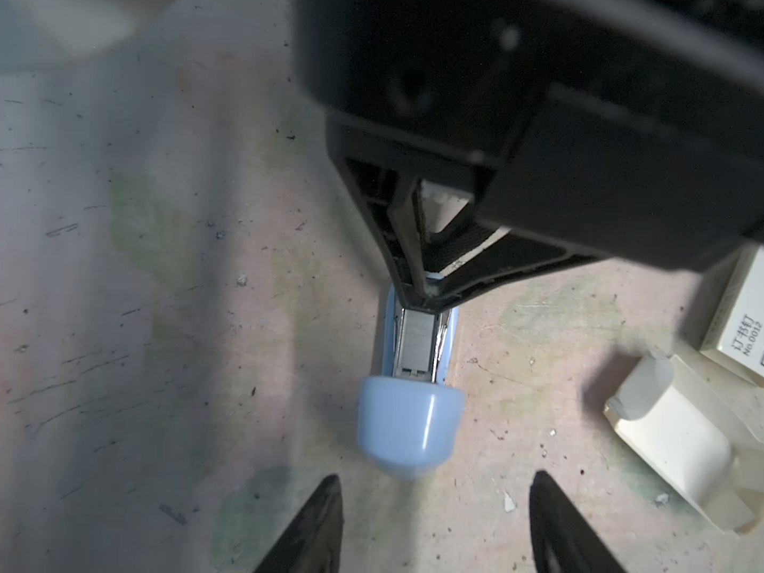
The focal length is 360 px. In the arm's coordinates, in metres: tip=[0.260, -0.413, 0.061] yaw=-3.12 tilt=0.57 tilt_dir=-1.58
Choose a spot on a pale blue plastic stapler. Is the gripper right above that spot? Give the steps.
Pale blue plastic stapler: pixel (408, 427)
Spot straight below the gripper: (429, 462)
Gap right in the image ≈ -0.007 m
Gap up in the image ≈ 0.011 m
Image right, in the arm's axes = (cos(yaw), sin(yaw)) = (cos(-3.12), sin(-3.12)) = (-1.000, -0.022)
Image up, in the arm's axes = (-sin(yaw), cos(yaw)) = (0.022, -1.000)
Move = gap right * image right + gap up * image up = -0.007 * (-1.000, -0.022) + 0.011 * (0.022, -1.000) = (0.007, -0.011) m
Target = tip + move = (0.260, -0.413) + (0.007, -0.011) = (0.267, -0.424) m
Length of the move = sqrt(0.007^2 + (-0.011)^2) = 0.013 m
Lined up (within 0.02 m)? 0.013 < 0.02, so yes
